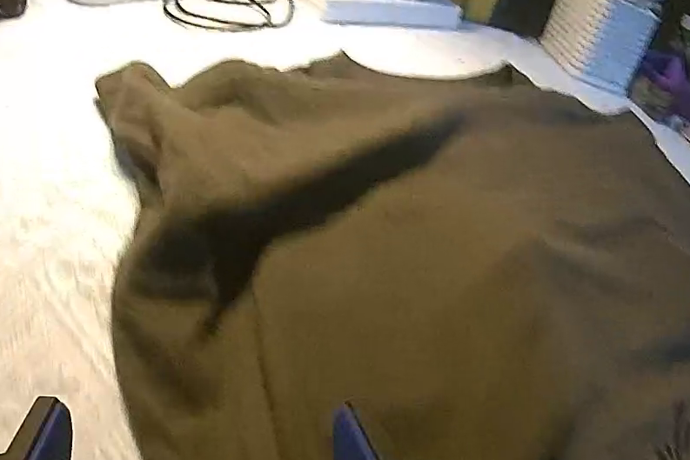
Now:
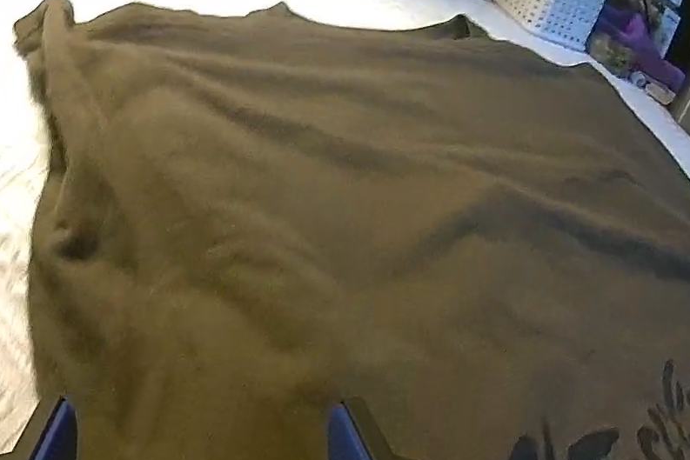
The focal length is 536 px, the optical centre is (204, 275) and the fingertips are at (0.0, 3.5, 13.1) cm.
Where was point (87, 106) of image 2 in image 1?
[164, 150]
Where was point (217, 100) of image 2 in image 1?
[283, 146]
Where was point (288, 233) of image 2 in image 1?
[343, 272]
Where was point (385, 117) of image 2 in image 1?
[435, 164]
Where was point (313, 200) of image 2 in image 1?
[366, 242]
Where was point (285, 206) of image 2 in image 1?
[341, 247]
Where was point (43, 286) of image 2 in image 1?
[126, 311]
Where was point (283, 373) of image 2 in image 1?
[330, 400]
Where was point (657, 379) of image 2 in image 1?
[667, 420]
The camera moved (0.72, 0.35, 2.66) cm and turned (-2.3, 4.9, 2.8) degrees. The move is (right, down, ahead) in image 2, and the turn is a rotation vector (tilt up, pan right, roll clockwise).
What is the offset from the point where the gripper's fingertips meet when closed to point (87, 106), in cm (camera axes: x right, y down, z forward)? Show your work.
In image 1: (164, 150)
Lens distortion: too large to triangulate
Depth ≈ 19.8 cm
Right of the camera ≈ -4.6 cm
Down from the camera ≈ -6.6 cm
From the fingertips = (right, down, depth) - fingertips = (-4.6, -6.6, 19.8) - (0.0, 3.5, 13.1) = (-4.6, -10.1, 6.7) cm
Between the fingers? no
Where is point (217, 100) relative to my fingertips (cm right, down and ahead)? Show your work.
In image 1: (283, 146)
Lens distortion: too large to triangulate
Depth ≈ 22.1 cm
Right of the camera ≈ 0.5 cm
Down from the camera ≈ -7.5 cm
From the fingertips = (right, down, depth) - fingertips = (0.5, -7.5, 22.1) - (0.0, 3.5, 13.1) = (0.5, -11.0, 9.0) cm
Between the fingers? no
